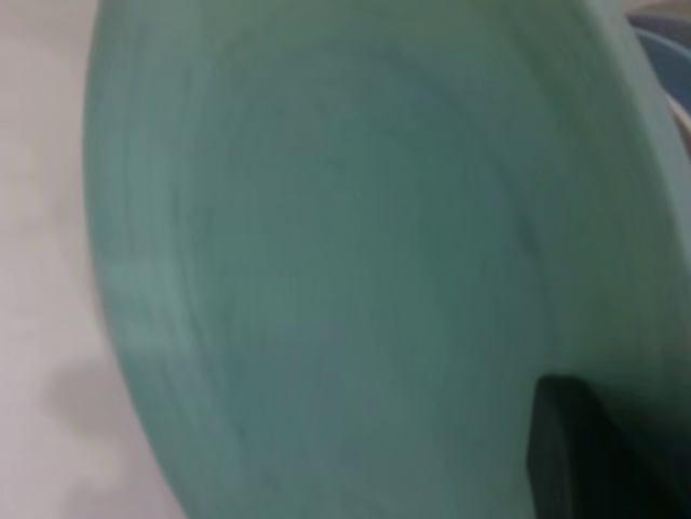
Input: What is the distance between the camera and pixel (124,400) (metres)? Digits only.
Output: 0.324
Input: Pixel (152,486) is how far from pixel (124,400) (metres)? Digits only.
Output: 0.044
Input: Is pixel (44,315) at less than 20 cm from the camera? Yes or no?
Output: No
